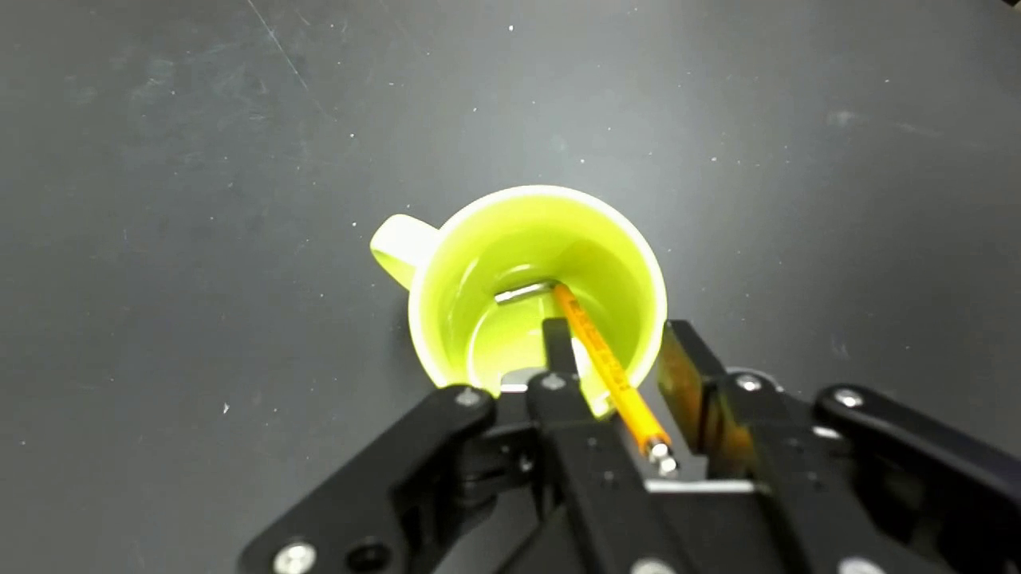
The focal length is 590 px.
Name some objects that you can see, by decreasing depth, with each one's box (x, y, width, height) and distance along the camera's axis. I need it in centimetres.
1. yellow-green mug: [370, 185, 297, 231], 22.2 cm
2. orange screwdriver: [495, 281, 182, 195], 14.3 cm

